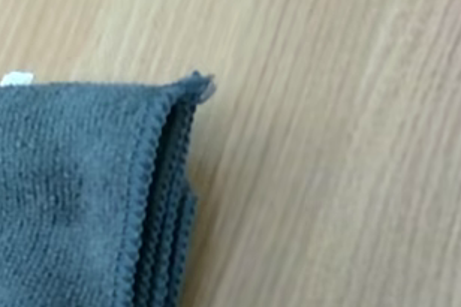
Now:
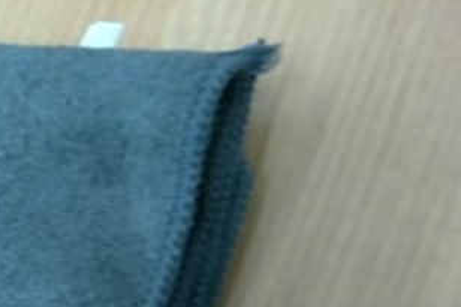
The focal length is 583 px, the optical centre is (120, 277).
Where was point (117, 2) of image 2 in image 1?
[29, 53]
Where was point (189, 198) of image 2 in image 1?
moved
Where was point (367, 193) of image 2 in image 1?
[238, 228]
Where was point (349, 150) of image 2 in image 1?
[224, 189]
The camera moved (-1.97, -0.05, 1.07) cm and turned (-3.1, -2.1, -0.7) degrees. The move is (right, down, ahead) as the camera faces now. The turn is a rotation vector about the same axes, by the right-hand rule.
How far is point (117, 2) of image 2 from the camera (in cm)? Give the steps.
Same point in image 1: (29, 53)
Lens distortion: small
With the camera's turn undone = (29, 53) rotated by (3.1, 2.1, 0.7) degrees = (52, 16)
Disparity in x = 52 - 117 = -65 px
Pixels from centre = 52 - 120 = -68 px
Depth = (focal length × move right - pixels from centre × move ahead) / disparity = (583 × (-1.97) - (-68) × 1.07) / (-65) = (-1148.51 - (-72.76)) / (-65) = -1075.75 / (-65) = 16.6 cm
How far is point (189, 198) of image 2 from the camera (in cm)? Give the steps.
Same point in image 1: it moved, so can't triangulate
Depth ≈ 12.8 cm
